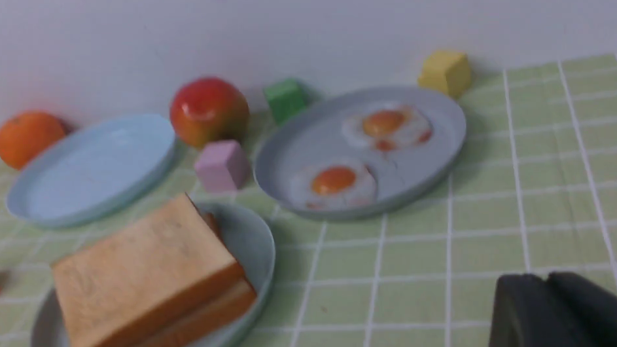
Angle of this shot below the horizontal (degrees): 33
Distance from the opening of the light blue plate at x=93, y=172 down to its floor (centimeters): 1.7
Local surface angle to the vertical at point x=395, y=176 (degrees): 89
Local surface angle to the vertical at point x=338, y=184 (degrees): 82
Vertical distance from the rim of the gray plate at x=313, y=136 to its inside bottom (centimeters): 1.6
